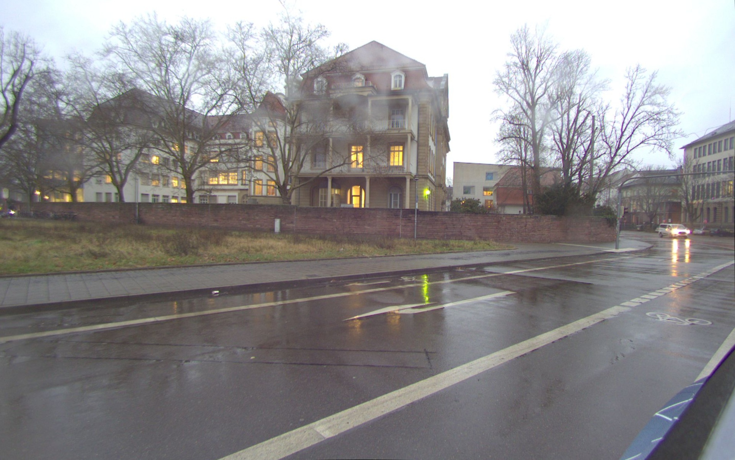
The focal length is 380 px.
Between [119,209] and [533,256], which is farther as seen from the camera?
[119,209]

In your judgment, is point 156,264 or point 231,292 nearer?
point 231,292

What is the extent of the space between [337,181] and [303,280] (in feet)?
118

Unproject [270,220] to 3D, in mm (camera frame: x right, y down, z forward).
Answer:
(-8143, -394, 33645)

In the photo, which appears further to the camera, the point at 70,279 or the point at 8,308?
the point at 70,279

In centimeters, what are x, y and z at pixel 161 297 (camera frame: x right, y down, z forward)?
(-397, 136, 750)

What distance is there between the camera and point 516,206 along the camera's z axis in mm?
67212

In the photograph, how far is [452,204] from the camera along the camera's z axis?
103ft

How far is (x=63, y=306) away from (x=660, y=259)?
2321 cm

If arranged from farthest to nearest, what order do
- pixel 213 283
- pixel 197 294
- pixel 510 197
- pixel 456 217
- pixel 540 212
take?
pixel 510 197, pixel 540 212, pixel 456 217, pixel 213 283, pixel 197 294

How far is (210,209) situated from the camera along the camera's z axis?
35801 mm

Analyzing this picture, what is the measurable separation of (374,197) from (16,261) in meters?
36.4

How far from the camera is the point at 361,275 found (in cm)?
1100

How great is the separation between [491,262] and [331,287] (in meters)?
8.65

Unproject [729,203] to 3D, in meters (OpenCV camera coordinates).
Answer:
(70.95, -4.16, 73.48)

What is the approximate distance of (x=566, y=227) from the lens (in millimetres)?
32960

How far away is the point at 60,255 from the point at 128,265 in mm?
2329

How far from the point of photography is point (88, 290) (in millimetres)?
7422

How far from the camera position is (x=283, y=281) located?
937 cm

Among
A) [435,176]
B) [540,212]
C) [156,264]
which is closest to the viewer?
[156,264]

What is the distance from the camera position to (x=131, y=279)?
338 inches

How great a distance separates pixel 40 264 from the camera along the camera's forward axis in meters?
9.20

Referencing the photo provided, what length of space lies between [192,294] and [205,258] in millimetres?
4135
